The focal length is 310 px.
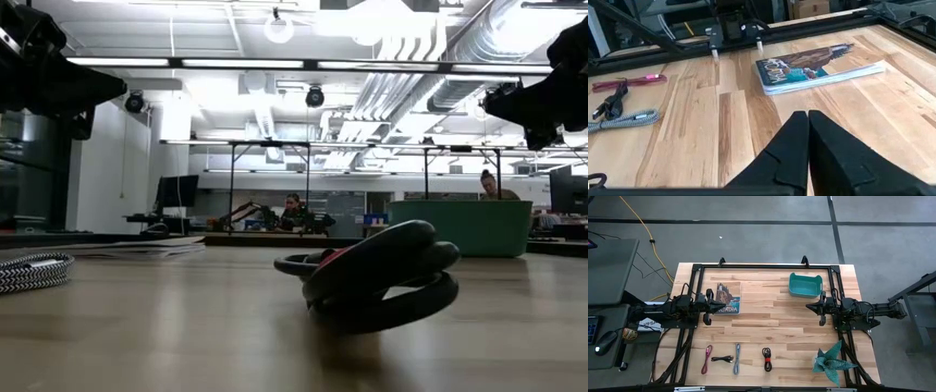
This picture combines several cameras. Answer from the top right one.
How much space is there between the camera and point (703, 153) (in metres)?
0.404

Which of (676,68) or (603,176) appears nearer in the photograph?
(603,176)

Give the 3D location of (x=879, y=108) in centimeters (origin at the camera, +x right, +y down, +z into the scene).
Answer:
(16.3, 1.5, 42.4)

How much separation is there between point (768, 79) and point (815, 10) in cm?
249.4

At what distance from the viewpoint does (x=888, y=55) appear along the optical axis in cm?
57.2

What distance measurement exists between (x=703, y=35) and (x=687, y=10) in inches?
8.92

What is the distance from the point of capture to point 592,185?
345 millimetres

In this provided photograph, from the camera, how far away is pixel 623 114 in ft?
1.738

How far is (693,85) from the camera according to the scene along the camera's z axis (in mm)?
592

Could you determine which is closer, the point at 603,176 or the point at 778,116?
the point at 603,176

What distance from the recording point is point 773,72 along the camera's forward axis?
56.4 centimetres

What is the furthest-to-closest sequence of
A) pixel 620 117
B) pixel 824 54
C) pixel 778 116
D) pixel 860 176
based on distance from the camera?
pixel 824 54
pixel 620 117
pixel 778 116
pixel 860 176

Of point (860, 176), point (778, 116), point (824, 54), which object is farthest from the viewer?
point (824, 54)

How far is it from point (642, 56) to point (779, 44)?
32.3 cm

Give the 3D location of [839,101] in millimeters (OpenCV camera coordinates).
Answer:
(117, 5, 458)

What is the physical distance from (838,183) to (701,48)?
0.697m

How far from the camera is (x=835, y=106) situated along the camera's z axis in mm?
449

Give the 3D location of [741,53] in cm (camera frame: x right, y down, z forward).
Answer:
(-4.4, -10.1, 69.8)

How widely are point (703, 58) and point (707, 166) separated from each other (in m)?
0.377

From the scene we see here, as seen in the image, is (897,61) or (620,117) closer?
(620,117)

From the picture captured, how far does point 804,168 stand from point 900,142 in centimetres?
33.2

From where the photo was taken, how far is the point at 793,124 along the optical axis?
9.3cm

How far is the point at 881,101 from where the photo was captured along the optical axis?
17.32 inches
